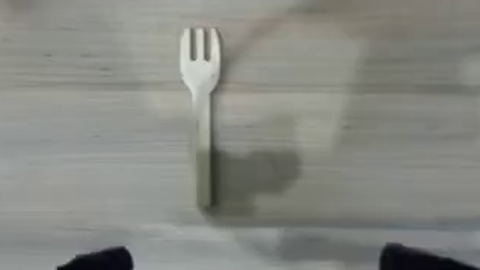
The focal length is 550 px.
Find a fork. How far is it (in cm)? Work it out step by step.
Position in the image: (200, 39)
Edge pixels: (200, 29), (200, 207)
Apparent size = 207 - 29 = 178 px
Physical size ~ 11.2 cm
Distance from the camera = focal length * physical size / apparent size = 550 * 11.2 / 178 = 34.6 cm
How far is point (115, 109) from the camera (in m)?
0.355
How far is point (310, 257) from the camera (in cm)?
37.3
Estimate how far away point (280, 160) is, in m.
0.356
